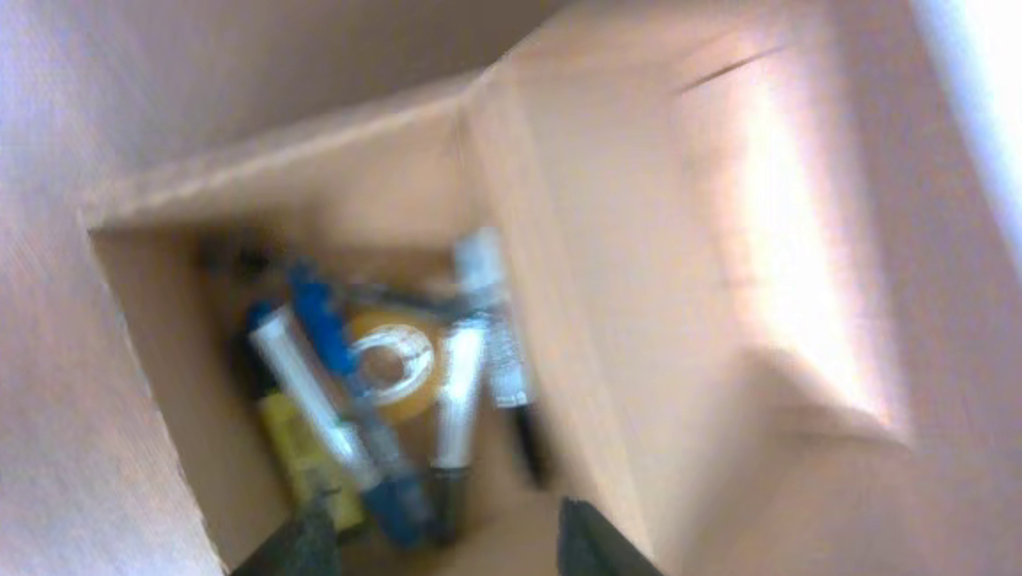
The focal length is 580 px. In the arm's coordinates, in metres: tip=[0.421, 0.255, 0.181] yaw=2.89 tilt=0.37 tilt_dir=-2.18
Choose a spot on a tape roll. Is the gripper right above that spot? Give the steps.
Tape roll: at (397, 351)
Where the gripper would land: (399, 355)
Gap right in the picture ~ 0.000 m
Gap up in the picture ~ 0.002 m
Picture right, in the arm's axes = (cos(yaw), sin(yaw)) = (cos(2.89), sin(2.89)) = (-0.969, 0.249)
Picture up, in the arm's axes = (-sin(yaw), cos(yaw)) = (-0.249, -0.969)
Move = gap right * picture right + gap up * picture up = 0.000 * (-0.969, 0.249) + 0.002 * (-0.249, -0.969) = (0.000, -0.002) m
Goal = tip + move = (0.421, 0.255) + (0.000, -0.002) = (0.421, 0.253) m
Length of the move = sqrt(0.000**2 + (-0.002)**2) = 0.002 m
Lined up (within 0.02 m)? 0.002 < 0.02, so yes
